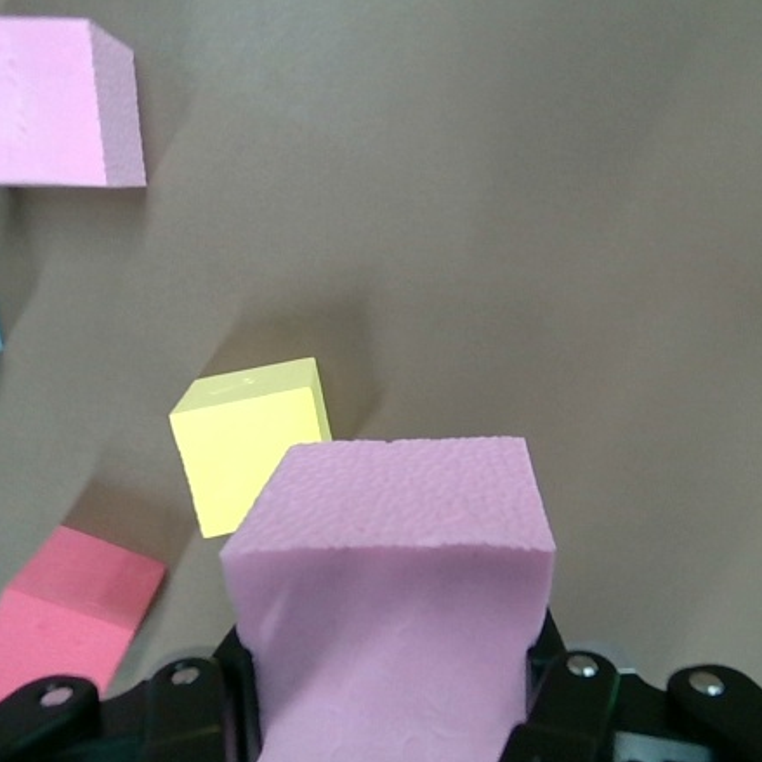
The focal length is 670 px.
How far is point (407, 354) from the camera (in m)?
0.360
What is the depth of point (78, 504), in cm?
35.2
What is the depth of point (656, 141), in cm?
35.2
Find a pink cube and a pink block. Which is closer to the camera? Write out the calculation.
Pink cube: at (68, 617), depth ≈ 30.5 cm
Pink block: at (26, 98), depth ≈ 25.3 cm
Comparison: 25.3 < 30.5
Closer: pink block
